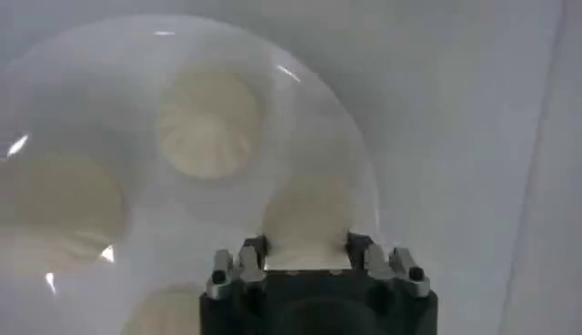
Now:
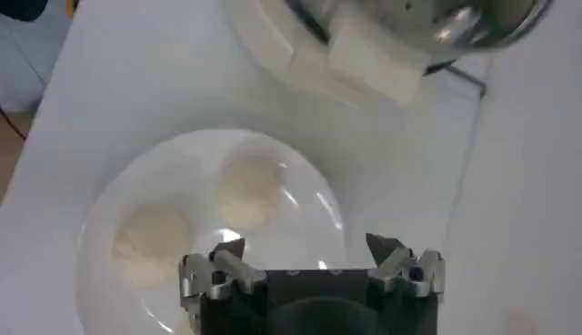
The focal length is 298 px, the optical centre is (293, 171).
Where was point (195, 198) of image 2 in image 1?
[125, 141]
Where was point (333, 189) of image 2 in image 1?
[359, 122]
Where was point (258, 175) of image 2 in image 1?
[231, 98]
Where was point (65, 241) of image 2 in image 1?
out of view
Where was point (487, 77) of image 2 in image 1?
out of view
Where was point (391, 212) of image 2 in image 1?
[455, 157]
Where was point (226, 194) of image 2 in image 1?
[179, 132]
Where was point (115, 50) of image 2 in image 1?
out of view
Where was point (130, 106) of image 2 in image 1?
out of view
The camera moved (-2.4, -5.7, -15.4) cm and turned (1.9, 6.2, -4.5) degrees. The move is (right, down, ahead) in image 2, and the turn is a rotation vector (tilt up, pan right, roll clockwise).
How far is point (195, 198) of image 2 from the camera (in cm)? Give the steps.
In image 1: (125, 141)
Lens distortion: small
With the camera's turn undone = (125, 141) rotated by (-1.9, -6.2, 4.5) degrees = (83, 134)
Disparity in x = 83 - 195 = -112 px
Pixels from centre = 83 - 293 = -210 px
Depth = (focal length * move right - pixels from centre * move ahead) / disparity = (298 * (-2.4) - (-210) * (-15.4)) / (-112) = (-715.2 - 3234) / (-112) = -3949.2 / (-112) = 35.3 cm
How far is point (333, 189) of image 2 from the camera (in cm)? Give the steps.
In image 1: (359, 122)
Lens distortion: small
With the camera's turn undone = (359, 122) rotated by (-1.9, -6.2, 4.5) degrees = (329, 137)
Disparity in y = 137 - 189 = -52 px
Pixels from centre = 137 - 171 = -34 px
Depth = (focal length * move down - pixels from centre * move ahead) / disparity = (298 * (-5.7) - (-34) * (-15.4)) / (-52) = (-1698.6 - 523.6) / (-52) = -2222.2 / (-52) = 42.7 cm
